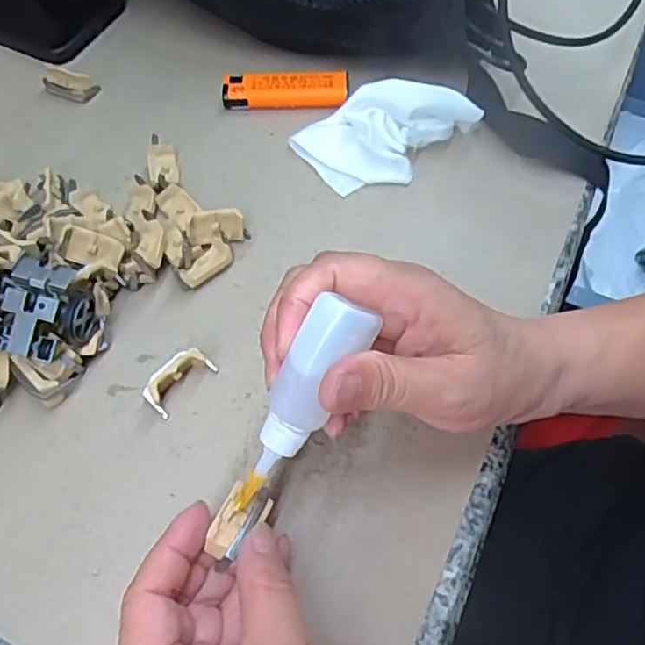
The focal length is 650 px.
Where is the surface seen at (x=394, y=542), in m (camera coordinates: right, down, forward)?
(0.031, 0.095, 0.281)

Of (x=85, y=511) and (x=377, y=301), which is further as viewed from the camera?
(x=85, y=511)

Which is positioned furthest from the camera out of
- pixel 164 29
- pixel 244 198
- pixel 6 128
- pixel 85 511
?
pixel 164 29

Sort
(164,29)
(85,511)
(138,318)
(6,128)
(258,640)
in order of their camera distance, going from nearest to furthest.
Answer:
1. (258,640)
2. (85,511)
3. (138,318)
4. (6,128)
5. (164,29)

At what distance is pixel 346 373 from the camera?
0.732ft

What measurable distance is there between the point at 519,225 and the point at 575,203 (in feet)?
0.115

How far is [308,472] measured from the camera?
0.299m

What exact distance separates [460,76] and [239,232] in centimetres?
17.5

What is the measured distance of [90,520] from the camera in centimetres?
29.2

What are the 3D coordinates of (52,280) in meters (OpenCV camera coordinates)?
(-0.128, -0.020, 0.307)

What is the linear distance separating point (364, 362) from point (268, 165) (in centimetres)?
20.6

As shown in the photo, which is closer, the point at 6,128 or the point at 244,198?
the point at 244,198

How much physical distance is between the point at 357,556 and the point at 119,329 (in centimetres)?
16.7

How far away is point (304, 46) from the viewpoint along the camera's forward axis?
0.428 m

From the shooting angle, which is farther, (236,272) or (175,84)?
(175,84)

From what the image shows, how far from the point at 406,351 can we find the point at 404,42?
24.3 centimetres

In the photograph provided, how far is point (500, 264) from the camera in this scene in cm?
35.9

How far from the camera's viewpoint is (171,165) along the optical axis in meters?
0.394

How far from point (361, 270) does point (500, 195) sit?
7.01 inches

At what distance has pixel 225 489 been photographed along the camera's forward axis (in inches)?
11.66

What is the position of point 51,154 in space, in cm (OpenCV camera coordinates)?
(-17.0, -10.6, 40.8)

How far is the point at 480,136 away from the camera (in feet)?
1.310

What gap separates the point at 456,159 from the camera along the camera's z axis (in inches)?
15.47
